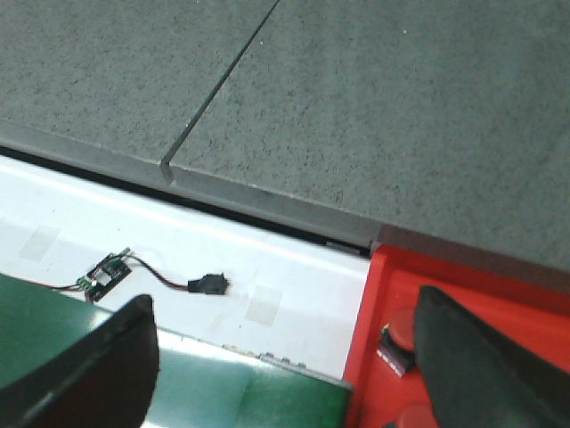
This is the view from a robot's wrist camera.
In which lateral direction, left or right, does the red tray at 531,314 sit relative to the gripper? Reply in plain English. In this image, the red tray at 531,314 sits on the gripper's right.
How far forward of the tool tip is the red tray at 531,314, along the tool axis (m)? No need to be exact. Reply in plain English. The approach-axis offset between the TCP and the red tray at 531,314 is 0.28 metres.
